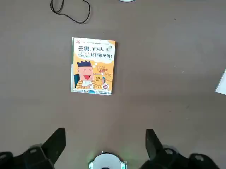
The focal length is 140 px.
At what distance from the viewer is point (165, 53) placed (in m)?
0.599

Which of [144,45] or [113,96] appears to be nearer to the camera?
[144,45]

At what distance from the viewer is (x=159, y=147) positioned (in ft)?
0.348

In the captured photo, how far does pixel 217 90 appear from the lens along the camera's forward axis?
62.5cm

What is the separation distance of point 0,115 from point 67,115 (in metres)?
0.349

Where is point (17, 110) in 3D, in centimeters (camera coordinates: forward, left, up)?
(68.4, 48.6, -12.3)

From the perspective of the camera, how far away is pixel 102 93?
2.039 feet

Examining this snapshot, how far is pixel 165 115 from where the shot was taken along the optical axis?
663mm

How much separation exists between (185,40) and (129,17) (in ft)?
0.858

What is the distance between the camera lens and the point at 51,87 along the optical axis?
2.135 ft

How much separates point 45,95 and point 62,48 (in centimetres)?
24.5

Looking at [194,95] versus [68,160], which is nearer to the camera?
[194,95]

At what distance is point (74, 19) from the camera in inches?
22.92

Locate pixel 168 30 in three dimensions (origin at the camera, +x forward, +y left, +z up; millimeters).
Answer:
(578, -233, 237)

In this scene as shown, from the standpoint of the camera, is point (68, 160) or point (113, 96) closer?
point (113, 96)

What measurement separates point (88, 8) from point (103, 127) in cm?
54.9

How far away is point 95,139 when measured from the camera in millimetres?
705

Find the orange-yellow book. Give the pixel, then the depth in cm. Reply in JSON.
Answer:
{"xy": [92, 65], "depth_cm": 59.5}
